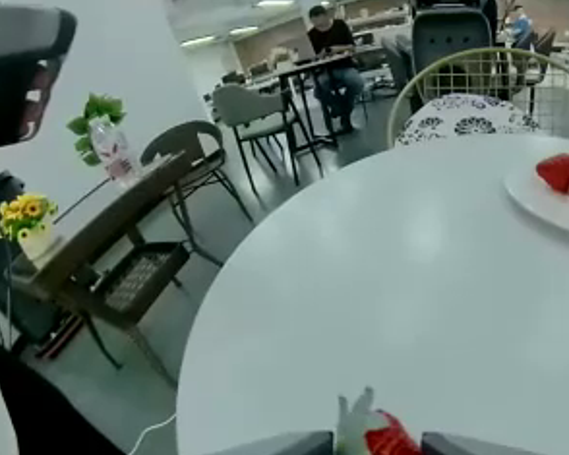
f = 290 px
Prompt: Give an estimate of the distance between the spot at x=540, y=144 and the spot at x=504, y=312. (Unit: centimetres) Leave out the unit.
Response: 28.0

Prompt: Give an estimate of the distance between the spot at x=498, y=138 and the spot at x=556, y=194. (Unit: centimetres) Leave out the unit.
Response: 16.8

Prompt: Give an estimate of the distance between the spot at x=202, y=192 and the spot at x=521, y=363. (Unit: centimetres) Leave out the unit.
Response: 316.7

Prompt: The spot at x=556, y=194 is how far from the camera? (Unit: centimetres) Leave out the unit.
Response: 17.7

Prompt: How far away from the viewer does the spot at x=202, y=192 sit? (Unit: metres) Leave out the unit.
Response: 3.096

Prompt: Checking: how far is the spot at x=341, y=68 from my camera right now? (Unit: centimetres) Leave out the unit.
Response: 284.5

